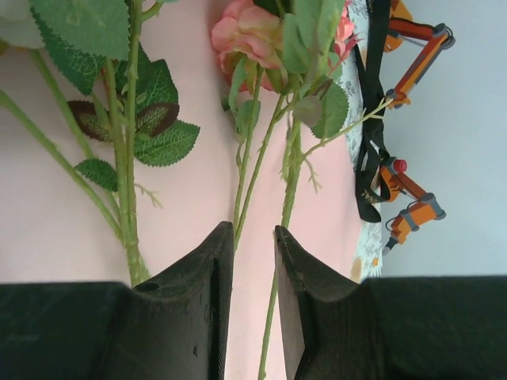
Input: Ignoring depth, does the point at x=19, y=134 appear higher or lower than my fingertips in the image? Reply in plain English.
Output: The point at x=19, y=134 is higher in the image.
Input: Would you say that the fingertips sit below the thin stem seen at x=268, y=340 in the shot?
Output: No.
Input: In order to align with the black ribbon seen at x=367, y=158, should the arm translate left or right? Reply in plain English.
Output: The answer is right.
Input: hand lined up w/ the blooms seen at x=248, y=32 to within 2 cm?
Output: no
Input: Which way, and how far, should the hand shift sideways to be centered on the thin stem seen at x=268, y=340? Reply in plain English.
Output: Should be 1.6 cm right.
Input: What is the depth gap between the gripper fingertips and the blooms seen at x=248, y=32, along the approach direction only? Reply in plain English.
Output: Looks like 12.7 cm.
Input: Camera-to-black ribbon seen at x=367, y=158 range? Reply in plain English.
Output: It's 46.9 cm away.
